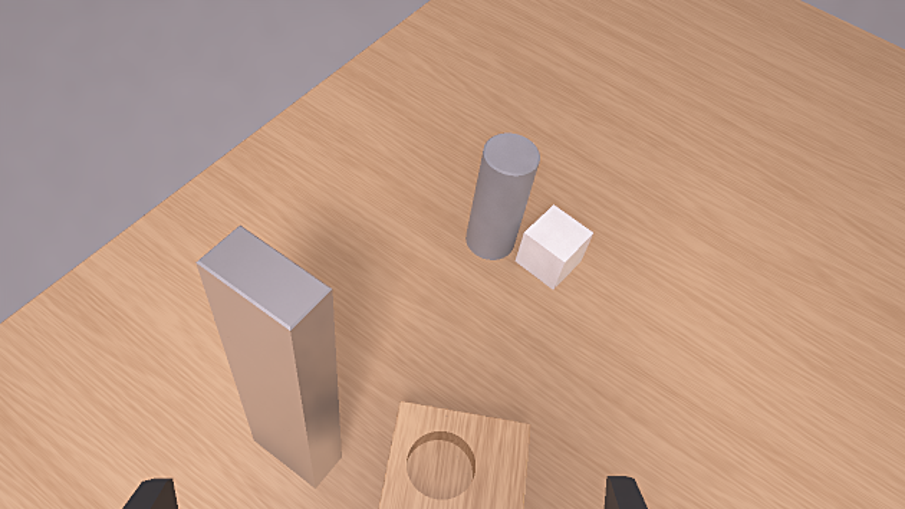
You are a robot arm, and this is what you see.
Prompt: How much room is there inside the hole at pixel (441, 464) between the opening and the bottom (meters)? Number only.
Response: 0.012

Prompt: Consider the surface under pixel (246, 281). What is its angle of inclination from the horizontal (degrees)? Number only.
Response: 0

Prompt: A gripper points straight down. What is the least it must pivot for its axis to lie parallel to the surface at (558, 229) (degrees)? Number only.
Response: 90

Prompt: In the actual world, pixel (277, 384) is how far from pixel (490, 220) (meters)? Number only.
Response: 0.184

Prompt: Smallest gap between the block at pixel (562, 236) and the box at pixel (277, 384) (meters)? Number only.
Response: 0.162

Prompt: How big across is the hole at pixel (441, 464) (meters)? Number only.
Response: 0.033

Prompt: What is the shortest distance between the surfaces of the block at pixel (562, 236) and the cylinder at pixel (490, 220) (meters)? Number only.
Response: 0.006

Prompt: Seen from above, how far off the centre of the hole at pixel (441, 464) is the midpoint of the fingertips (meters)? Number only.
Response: 0.089

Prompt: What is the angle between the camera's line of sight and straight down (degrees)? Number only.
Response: 36

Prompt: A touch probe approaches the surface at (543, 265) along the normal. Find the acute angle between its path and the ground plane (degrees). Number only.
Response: 0

